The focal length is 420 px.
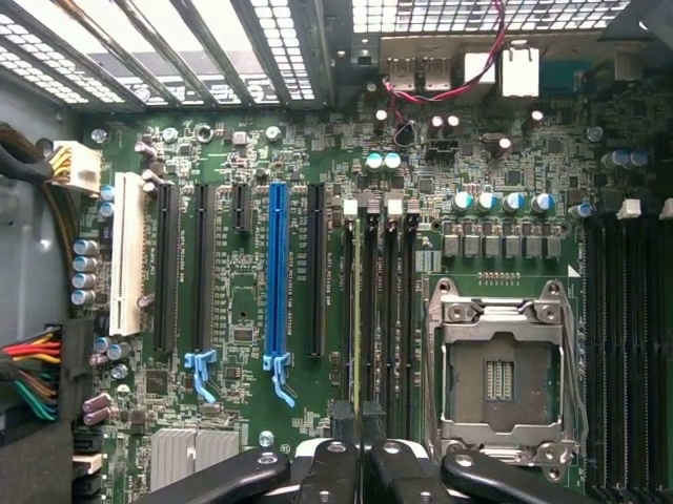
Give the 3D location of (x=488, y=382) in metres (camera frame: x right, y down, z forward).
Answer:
(0.079, 0.065, 0.212)

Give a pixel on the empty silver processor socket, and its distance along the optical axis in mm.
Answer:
(500, 366), 212 mm

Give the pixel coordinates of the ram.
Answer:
[358, 314]

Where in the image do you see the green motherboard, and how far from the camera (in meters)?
(253, 314), 0.225 meters

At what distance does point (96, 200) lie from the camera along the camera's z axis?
9.16 inches

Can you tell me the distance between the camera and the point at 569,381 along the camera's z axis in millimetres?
210

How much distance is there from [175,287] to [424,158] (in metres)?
0.15

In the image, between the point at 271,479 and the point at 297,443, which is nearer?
the point at 271,479

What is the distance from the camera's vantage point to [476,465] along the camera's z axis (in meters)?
0.09

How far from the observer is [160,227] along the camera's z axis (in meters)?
0.22

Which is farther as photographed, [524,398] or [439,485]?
[524,398]

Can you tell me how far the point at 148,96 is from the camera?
216mm

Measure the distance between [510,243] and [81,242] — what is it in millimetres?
229

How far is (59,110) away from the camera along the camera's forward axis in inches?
8.84

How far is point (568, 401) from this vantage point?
210 millimetres

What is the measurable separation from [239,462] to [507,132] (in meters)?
0.21

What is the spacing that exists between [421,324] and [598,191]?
117 mm

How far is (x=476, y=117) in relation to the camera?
22.1cm

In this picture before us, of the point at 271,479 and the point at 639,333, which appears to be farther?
the point at 639,333

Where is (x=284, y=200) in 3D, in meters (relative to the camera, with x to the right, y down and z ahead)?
(-0.027, -0.030, 0.218)
